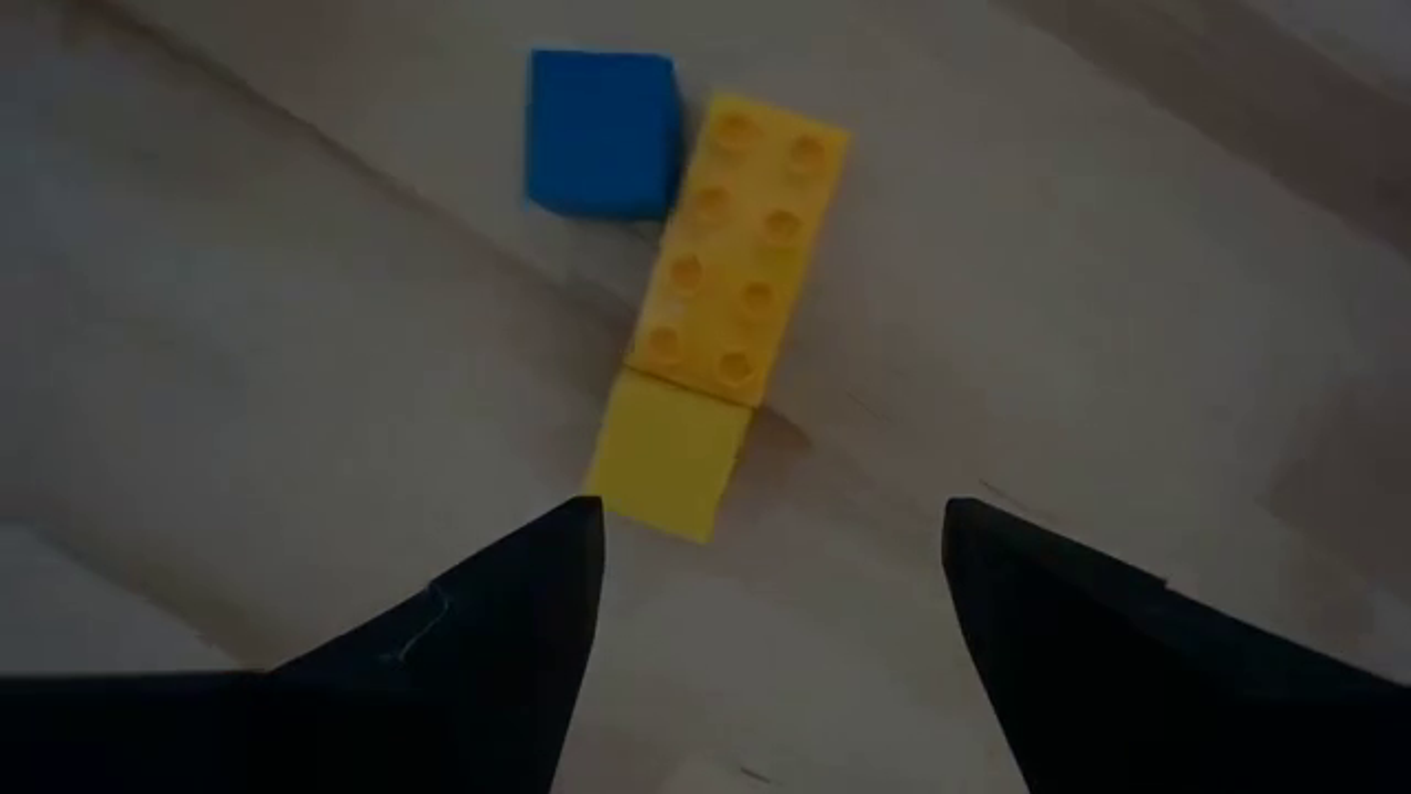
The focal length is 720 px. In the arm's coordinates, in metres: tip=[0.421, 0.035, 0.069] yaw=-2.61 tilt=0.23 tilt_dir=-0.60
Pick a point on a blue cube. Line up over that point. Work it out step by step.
Blue cube: at (600, 164)
Where the gripper would land: (781, 428)
Offset right in the picture ≈ -0.038 m
Offset up in the picture ≈ 0.061 m
Picture right, in the arm's axes = (cos(yaw), sin(yaw)) = (cos(-2.61), sin(-2.61)) = (-0.862, -0.507)
Picture up, in the arm's axes = (-sin(yaw), cos(yaw)) = (0.507, -0.862)
Move = offset right * picture right + offset up * picture up = -0.038 * (-0.862, -0.507) + 0.061 * (0.507, -0.862) = (0.064, -0.033) m
Goal = tip + move = (0.421, 0.035) + (0.064, -0.033) = (0.485, 0.002) m
Length of the move = sqrt(0.064^2 + (-0.033)^2) = 0.072 m
Lined up before the move (within 0.02 m)? 0.072 >= 0.02, so no
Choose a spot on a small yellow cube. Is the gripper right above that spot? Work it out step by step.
Small yellow cube: at (671, 451)
Where the gripper would land: (781, 428)
Offset right in the picture ≈ -0.023 m
Offset up in the picture ≈ 0.001 m
Picture right, in the arm's axes = (cos(yaw), sin(yaw)) = (cos(-2.61), sin(-2.61)) = (-0.862, -0.507)
Picture up, in the arm's axes = (-sin(yaw), cos(yaw)) = (0.507, -0.862)
Move = offset right * picture right + offset up * picture up = -0.023 * (-0.862, -0.507) + 0.001 * (0.507, -0.862) = (0.020, 0.011) m
Goal = tip + move = (0.421, 0.035) + (0.020, 0.011) = (0.441, 0.046) m
Length of the move = sqrt(0.020^2 + 0.011^2) = 0.023 m
Lined up (within 0.02 m)? 0.023 >= 0.02, so no
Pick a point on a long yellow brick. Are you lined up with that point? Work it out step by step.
Long yellow brick: at (739, 250)
Where the gripper would land: (781, 428)
Offset right in the picture ≈ -0.009 m
Offset up in the picture ≈ 0.044 m
Picture right, in the arm's axes = (cos(yaw), sin(yaw)) = (cos(-2.61), sin(-2.61)) = (-0.862, -0.507)
Picture up, in the arm's axes = (-sin(yaw), cos(yaw)) = (0.507, -0.862)
Move = offset right * picture right + offset up * picture up = -0.009 * (-0.862, -0.507) + 0.044 * (0.507, -0.862) = (0.030, -0.033) m
Goal = tip + move = (0.421, 0.035) + (0.030, -0.033) = (0.451, 0.002) m
Length of the move = sqrt(0.030^2 + (-0.033)^2) = 0.045 m
Lined up (within 0.02 m)? 0.045 >= 0.02, so no
